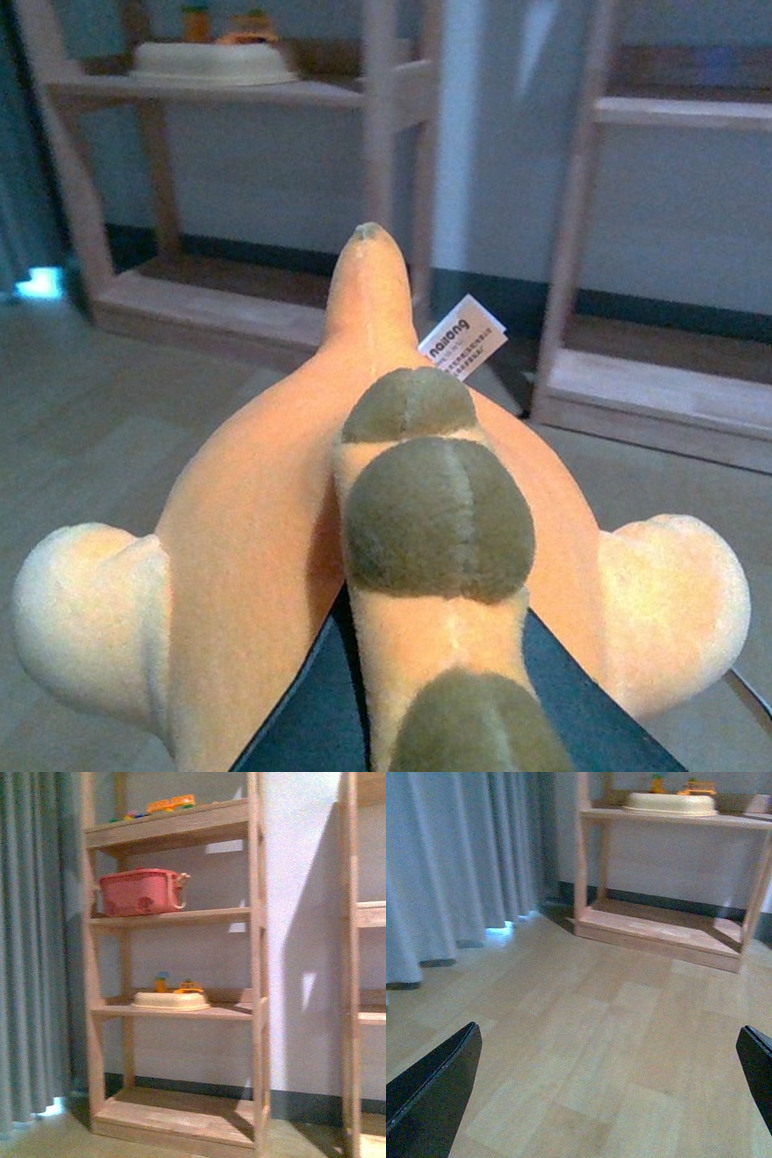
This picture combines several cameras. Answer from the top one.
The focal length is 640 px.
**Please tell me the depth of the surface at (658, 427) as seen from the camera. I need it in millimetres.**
Around 1005 mm

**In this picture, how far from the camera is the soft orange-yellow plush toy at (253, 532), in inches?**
Around 5.0 in

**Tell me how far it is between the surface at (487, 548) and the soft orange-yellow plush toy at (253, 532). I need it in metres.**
Around 0.070 m

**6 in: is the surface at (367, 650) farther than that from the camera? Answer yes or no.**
No

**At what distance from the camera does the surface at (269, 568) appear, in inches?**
Around 4.7 in

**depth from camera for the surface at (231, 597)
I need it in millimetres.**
Around 121 mm

